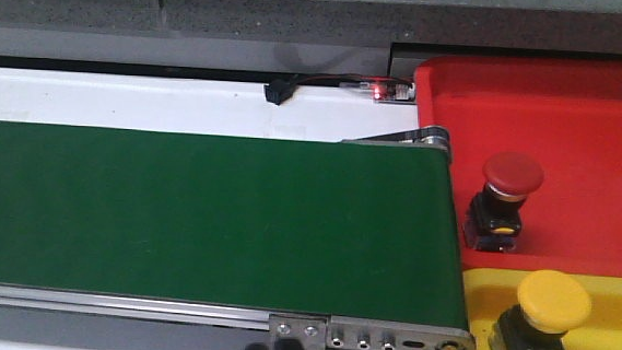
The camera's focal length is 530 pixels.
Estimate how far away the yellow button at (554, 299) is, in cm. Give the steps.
Real size ≈ 3.5 cm
Edges: (554, 271), (554, 333)
Size in pixels = 333 - 271 = 62 px
Depth = focal length · real size / size in pixels = 530 · 3.5 / 62 = 29.9 cm
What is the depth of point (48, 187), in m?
0.367
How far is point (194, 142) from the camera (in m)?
0.389
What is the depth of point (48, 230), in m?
0.344
